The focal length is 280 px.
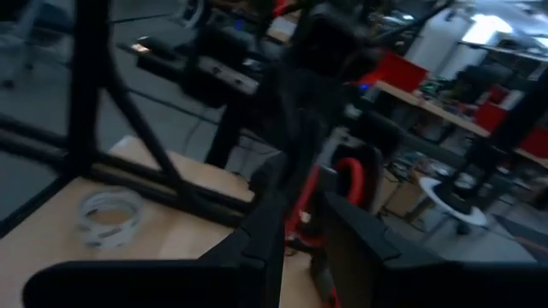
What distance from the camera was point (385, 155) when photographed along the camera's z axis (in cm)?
24.4

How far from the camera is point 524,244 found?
10.224 ft

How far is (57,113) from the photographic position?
5.872 feet

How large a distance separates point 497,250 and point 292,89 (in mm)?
3563

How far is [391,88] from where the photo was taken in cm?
200.2

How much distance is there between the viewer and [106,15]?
0.397 metres

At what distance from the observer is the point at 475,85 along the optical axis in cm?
339.2

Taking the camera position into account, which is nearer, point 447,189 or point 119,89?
point 119,89

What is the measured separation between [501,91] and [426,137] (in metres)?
1.498

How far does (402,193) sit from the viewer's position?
7.761 feet

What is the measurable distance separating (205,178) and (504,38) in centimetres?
551.0

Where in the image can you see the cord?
[301, 201]

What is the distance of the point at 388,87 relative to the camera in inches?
78.78

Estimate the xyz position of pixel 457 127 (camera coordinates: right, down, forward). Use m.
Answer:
(1.593, -0.249, 2.433)

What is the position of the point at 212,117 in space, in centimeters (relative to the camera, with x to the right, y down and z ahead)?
(-60.6, -35.7, 264.3)

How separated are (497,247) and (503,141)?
2114 millimetres

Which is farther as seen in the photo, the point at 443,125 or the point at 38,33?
the point at 443,125

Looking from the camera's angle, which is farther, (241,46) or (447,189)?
(447,189)
